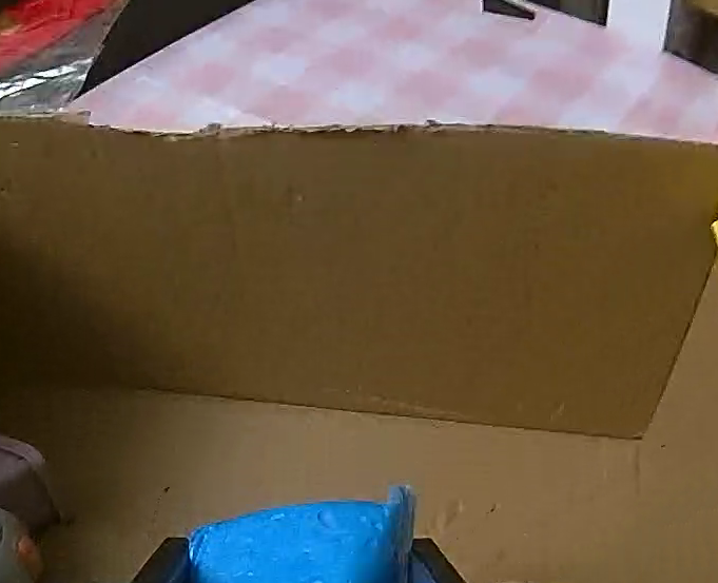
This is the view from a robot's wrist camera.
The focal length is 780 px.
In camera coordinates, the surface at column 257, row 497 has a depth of 24.5 cm.
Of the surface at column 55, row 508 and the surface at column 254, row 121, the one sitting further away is the surface at column 254, row 121.
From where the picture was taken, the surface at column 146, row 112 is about 40.7 cm away.
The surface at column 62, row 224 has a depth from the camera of 21.7 cm.
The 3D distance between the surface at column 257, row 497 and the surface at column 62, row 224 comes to 10.5 cm.
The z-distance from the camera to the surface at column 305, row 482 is 25.0 cm.
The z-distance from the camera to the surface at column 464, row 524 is 23.8 cm.
